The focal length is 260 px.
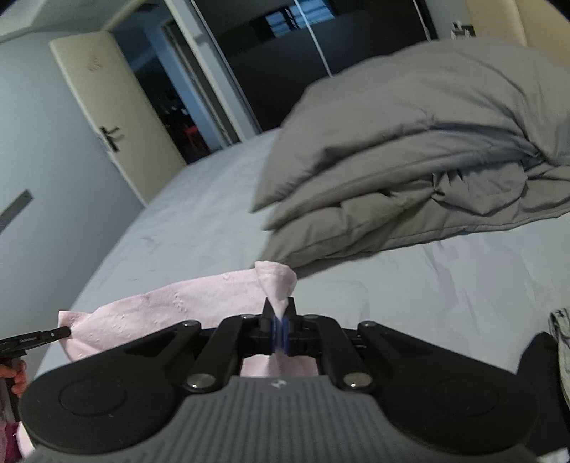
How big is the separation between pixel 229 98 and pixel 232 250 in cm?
198.8

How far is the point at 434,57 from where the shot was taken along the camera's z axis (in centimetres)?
47.2

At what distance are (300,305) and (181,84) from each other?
3.727 meters

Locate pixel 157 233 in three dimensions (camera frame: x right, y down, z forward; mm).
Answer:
(-455, -24, 922)

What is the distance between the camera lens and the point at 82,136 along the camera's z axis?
1.579 metres

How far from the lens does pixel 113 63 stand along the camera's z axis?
179.1 cm

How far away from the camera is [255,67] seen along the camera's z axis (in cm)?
192.1

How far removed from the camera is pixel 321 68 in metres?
1.822

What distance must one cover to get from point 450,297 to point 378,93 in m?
0.386

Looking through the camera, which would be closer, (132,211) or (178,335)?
(178,335)

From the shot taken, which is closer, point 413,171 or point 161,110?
point 413,171

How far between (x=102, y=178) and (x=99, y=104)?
674 millimetres

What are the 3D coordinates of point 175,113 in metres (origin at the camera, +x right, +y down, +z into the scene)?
(-1.545, -1.869, 3.434)

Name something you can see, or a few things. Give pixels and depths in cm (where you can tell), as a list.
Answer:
- pink garment (178, 306)
- open doorway (171, 93): 323.8 cm

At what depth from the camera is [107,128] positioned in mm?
1754

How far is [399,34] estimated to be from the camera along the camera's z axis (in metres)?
1.470

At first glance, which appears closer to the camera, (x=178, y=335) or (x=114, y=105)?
(x=178, y=335)

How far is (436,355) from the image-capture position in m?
0.060
